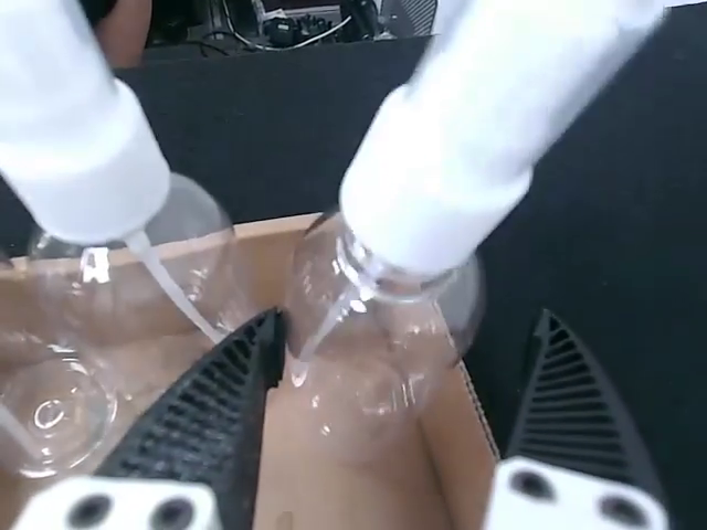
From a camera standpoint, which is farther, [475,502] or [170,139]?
[170,139]

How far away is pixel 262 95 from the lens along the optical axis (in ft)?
0.825

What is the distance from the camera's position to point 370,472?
0.158m

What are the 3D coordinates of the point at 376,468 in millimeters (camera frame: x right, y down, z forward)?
(9, 66, 159)

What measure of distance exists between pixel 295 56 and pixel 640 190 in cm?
18.4

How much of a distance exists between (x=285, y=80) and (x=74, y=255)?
0.189 meters

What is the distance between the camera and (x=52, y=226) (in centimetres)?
8.9

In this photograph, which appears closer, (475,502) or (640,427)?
(475,502)

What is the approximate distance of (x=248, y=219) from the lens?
8.38 inches

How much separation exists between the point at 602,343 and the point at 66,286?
176mm

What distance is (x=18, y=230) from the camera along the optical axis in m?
0.203

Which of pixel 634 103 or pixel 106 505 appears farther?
pixel 634 103

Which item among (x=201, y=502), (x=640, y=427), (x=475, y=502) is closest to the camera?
(x=201, y=502)

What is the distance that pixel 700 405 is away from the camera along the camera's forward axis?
175 millimetres

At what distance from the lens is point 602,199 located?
9.02 inches

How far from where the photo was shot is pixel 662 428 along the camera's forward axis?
0.170 m

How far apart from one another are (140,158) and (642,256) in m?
0.203

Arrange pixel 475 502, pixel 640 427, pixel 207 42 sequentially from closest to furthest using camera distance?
pixel 475 502 < pixel 640 427 < pixel 207 42

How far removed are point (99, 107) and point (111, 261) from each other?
0.031 metres

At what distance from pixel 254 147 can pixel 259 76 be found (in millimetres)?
49

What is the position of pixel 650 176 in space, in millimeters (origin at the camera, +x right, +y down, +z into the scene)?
(144, -39, 239)

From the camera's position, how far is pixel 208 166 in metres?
0.227

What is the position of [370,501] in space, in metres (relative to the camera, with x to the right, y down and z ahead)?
(0.007, 0.074, 0.154)
